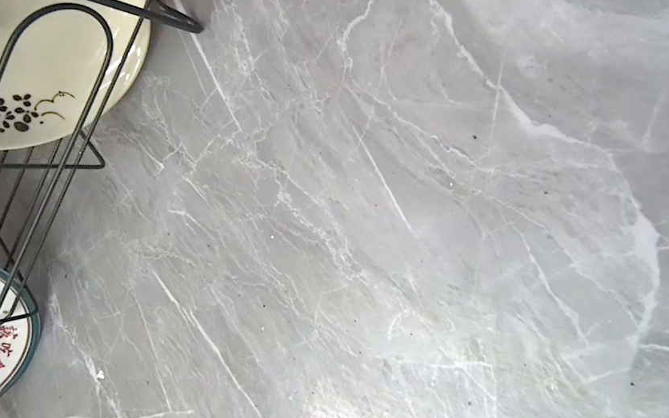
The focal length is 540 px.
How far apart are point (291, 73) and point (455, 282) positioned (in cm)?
14.6

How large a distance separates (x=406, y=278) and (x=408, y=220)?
0.03 meters

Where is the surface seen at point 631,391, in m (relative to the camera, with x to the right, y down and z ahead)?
(0.129, 0.074, 0.224)

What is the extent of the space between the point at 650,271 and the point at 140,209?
12.39 inches

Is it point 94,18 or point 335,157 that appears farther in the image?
point 94,18

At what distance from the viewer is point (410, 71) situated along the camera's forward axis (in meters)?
0.28

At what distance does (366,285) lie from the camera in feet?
0.96

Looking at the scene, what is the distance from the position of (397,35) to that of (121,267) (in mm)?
249

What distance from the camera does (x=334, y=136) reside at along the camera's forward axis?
300 mm

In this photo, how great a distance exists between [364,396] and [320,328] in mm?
42

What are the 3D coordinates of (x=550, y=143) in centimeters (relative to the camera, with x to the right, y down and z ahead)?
(10.0, -2.9, 23.8)

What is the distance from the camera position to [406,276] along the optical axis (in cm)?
27.9

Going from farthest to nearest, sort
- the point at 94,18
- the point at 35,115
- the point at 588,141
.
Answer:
1. the point at 35,115
2. the point at 94,18
3. the point at 588,141

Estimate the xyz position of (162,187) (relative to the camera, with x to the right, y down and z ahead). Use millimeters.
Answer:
(-112, -14, 373)

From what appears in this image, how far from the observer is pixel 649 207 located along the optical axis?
0.714 ft

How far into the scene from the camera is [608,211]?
8.91 inches

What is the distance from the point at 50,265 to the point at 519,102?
37.0 centimetres

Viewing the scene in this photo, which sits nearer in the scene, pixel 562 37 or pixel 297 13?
pixel 562 37

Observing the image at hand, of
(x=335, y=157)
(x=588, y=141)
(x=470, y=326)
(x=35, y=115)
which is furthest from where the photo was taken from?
(x=35, y=115)

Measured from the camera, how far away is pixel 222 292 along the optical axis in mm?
347

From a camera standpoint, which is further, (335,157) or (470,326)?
(335,157)

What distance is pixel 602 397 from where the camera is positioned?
230 millimetres

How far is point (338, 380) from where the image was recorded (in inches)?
11.98
